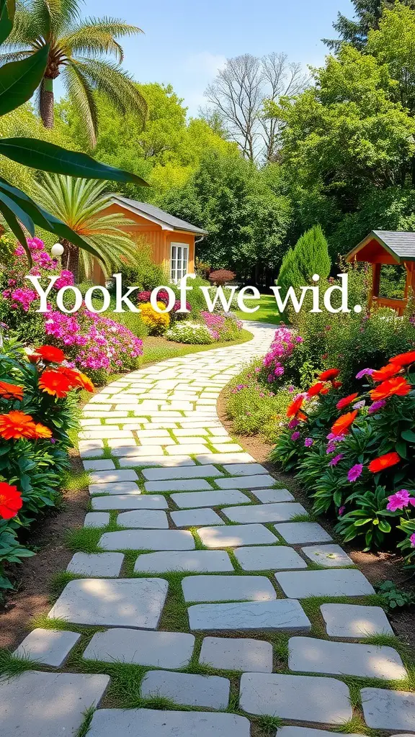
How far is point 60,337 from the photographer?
7328mm

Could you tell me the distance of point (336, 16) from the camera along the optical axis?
24.8 metres

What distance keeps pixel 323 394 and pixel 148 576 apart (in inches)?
91.7

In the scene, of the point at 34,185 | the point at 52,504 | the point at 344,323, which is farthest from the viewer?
the point at 34,185

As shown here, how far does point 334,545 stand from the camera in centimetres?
292

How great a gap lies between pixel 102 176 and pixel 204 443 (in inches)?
150

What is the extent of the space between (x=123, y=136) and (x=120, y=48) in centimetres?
1442

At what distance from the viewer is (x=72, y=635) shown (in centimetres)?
209

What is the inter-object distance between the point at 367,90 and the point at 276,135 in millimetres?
17289

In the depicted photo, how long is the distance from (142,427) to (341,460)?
255 centimetres

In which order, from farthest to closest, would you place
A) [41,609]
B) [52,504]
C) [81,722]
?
[52,504] → [41,609] → [81,722]

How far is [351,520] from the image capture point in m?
2.94

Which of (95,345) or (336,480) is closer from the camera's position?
(336,480)

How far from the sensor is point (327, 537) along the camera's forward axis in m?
3.02

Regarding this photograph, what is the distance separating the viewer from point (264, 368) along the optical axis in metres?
7.10

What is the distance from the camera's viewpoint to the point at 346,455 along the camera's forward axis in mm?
3291

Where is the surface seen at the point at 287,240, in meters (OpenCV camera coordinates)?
(3.56, -5.73, 24.14)

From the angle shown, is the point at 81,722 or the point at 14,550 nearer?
the point at 81,722

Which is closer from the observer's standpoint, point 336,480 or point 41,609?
point 41,609

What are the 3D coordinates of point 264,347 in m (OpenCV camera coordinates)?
(1.25, -0.47, 11.94)

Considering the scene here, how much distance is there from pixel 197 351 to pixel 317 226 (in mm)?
8038

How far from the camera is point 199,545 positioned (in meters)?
2.91

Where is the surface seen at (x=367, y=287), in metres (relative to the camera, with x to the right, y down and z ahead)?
(1.86, -0.94, 6.25)
